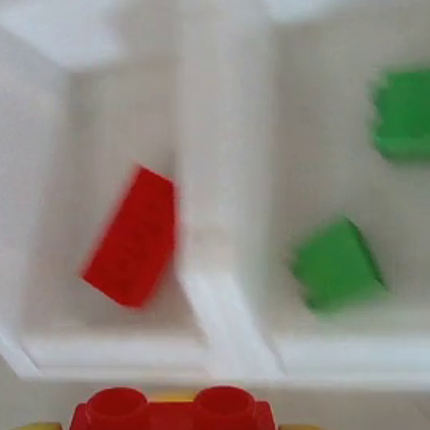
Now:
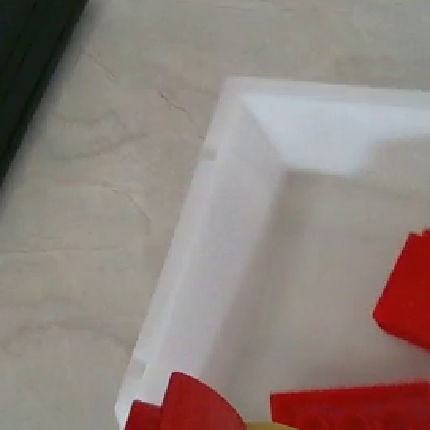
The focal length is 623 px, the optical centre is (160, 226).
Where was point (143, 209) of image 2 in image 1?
out of view
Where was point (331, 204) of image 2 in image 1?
[110, 89]
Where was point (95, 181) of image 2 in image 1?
out of view
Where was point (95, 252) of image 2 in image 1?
out of view
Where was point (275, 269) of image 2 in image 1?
[83, 157]
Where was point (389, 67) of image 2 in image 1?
out of view
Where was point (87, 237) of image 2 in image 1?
out of view
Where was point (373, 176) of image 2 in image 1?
[131, 53]
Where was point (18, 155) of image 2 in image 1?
out of view
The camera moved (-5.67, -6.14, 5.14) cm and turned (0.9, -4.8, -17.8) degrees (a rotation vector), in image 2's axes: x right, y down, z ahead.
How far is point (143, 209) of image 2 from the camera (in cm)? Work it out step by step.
Match in image 1: out of view, so can't triangulate
Estimated depth ≈ 35.0 cm
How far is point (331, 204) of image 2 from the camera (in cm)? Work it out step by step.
Match in image 1: (110, 89)
Lens distortion: small
Corrected for the turn = (110, 89) rotated by (-0.9, 4.8, 17.8) degrees = (204, 98)
Parallax in x = 204 - 331 = -127 px
Pixels from centre = 204 - 160 = 44 px
Depth = (focal length × move right - pixels from centre × move ahead) / parallax = (623 × (-5.67) - 44 × 5.14) / (-127) = (-3532.41 - 226.16) / (-127) = -3758.57 / (-127) = 29.6 cm
